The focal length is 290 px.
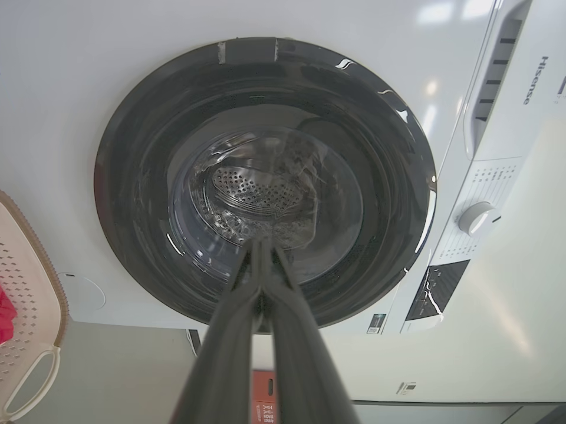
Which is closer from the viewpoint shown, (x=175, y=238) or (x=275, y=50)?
(x=275, y=50)

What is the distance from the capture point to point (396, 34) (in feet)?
1.349

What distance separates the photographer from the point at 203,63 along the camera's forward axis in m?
0.395

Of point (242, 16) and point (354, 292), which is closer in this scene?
point (242, 16)

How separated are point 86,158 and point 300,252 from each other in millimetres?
429

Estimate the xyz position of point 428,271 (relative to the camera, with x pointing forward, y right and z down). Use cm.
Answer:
(63.1, 31.1, 12.7)

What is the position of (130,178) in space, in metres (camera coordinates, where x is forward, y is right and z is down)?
(0.468, -0.255, -0.056)

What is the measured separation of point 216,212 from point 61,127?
0.298 metres

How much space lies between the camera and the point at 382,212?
480 mm

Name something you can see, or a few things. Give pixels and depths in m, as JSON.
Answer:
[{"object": "laundry basket", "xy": [15, 259], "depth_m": 0.454}]

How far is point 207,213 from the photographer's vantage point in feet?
1.851

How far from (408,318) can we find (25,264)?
806 mm

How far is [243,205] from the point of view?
1.845 ft

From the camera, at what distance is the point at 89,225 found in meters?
0.547

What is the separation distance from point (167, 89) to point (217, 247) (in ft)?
1.028

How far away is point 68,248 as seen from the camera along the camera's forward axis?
0.575 meters

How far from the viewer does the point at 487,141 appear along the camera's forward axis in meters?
0.502
